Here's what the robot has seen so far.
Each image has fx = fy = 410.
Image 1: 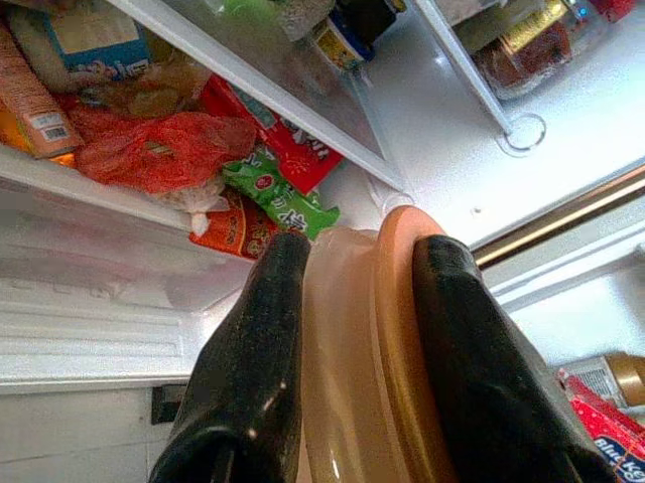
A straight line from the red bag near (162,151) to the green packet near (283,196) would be 17 cm long.
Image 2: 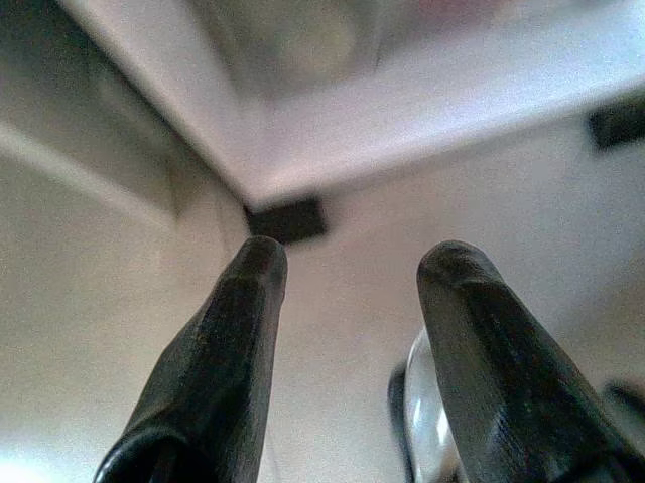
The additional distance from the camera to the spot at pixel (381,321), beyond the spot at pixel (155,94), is 29 cm.
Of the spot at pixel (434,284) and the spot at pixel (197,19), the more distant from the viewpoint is the spot at pixel (197,19).
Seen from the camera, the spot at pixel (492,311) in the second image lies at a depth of 7 cm.
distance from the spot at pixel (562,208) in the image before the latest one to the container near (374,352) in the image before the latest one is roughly 49 cm
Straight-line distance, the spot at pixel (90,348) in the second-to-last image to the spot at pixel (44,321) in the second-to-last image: 8 cm.
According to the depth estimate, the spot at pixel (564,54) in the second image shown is 58 cm from the camera.
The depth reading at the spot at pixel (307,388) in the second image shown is 57 cm.
